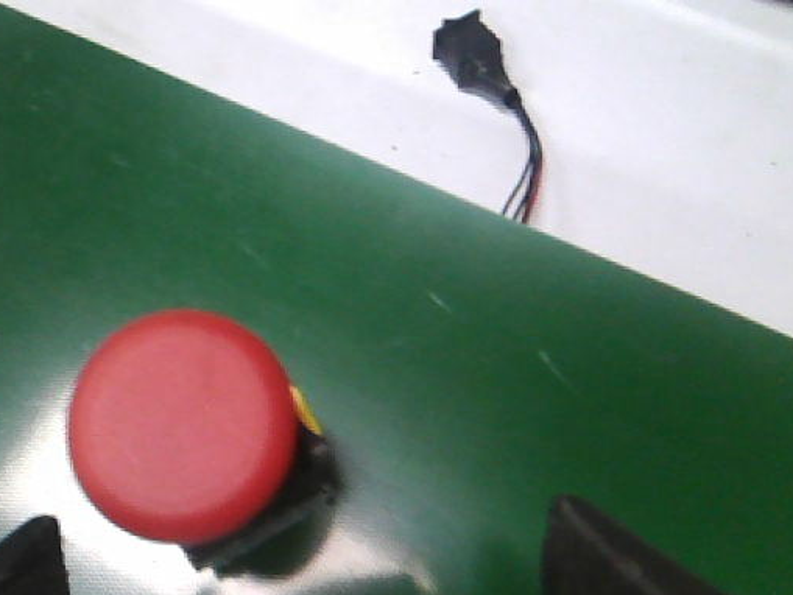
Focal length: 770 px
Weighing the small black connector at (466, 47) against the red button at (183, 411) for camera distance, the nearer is the red button.
